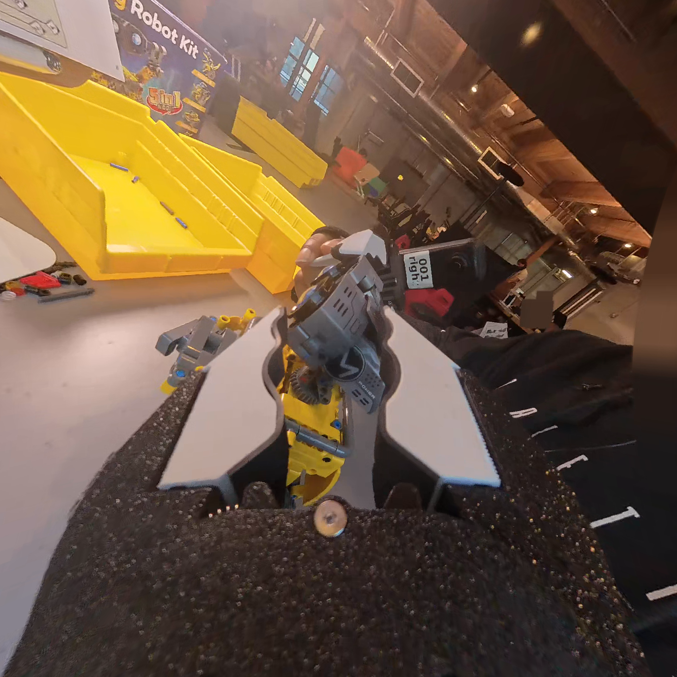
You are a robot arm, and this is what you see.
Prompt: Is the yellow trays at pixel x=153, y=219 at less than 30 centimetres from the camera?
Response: No

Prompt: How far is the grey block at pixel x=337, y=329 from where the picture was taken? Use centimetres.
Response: ~13.3 centimetres

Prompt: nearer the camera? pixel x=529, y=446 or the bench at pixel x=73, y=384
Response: Pixel x=529, y=446

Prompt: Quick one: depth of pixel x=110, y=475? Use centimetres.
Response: ~6.3 centimetres

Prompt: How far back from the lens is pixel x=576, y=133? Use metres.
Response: ~3.194 metres

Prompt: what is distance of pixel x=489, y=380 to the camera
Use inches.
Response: ~16.3 inches

